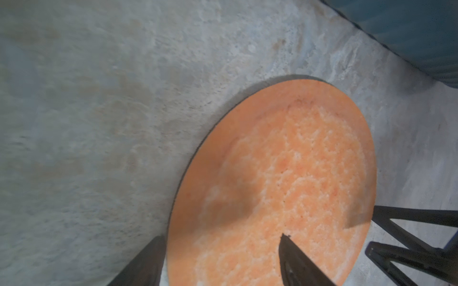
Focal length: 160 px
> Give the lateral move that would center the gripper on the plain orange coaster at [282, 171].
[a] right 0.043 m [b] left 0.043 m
[a]
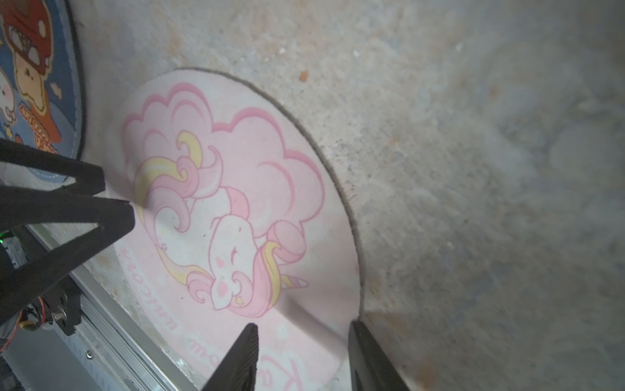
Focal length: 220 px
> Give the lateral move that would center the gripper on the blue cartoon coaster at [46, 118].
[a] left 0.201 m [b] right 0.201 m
[a]
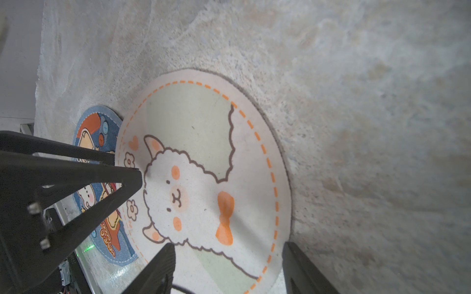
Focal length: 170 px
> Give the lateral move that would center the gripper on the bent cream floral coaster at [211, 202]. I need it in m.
Left 0.014 m
